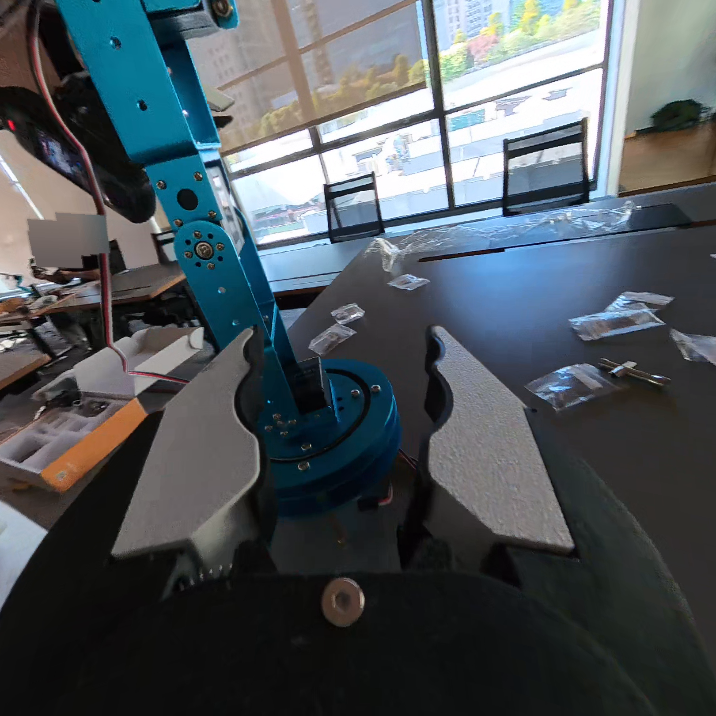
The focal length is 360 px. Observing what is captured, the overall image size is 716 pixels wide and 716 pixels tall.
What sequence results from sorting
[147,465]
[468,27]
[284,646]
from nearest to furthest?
[284,646], [147,465], [468,27]

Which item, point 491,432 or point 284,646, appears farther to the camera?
point 491,432

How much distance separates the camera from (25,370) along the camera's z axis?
1679mm

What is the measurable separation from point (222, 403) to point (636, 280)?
0.475 m

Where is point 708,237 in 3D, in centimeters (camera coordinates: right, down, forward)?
(42.4, -14.6, 44.3)

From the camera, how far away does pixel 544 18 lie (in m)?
2.586

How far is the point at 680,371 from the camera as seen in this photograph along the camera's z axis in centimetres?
28.3

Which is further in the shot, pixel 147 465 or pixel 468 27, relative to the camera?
pixel 468 27

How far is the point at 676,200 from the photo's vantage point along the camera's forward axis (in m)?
0.561

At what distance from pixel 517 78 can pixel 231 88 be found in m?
2.634

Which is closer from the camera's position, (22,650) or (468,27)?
(22,650)

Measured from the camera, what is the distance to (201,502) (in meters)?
0.067

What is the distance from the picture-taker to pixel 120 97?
12.3 centimetres

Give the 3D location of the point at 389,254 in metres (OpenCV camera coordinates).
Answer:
(0.054, -0.182, 0.628)

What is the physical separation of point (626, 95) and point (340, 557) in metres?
3.133

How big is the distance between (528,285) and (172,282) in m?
2.458

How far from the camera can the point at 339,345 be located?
45.5 centimetres

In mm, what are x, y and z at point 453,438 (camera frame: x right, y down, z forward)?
(22, 18, 82)

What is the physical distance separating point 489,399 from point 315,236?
4349 mm

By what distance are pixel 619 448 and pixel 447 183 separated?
143.21 inches

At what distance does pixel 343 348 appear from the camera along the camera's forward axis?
448mm

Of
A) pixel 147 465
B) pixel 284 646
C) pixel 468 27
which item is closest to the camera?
pixel 284 646

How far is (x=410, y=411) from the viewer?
0.324m
